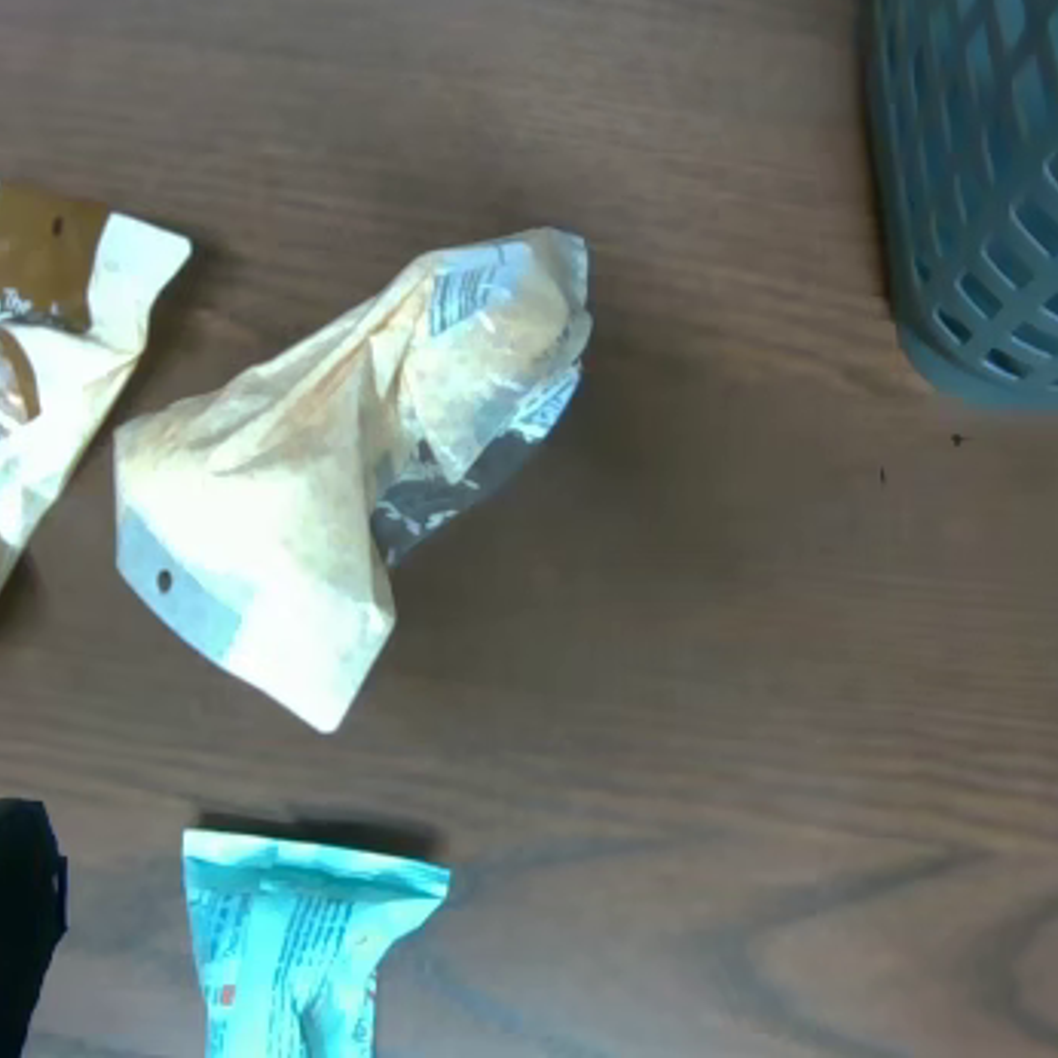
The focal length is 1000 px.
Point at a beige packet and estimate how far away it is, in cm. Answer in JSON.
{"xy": [295, 472], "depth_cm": 31.6}
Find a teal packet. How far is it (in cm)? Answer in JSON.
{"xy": [301, 906], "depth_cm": 29.2}
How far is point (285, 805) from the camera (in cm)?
34.0
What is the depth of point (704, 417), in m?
0.40
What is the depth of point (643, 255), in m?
0.42
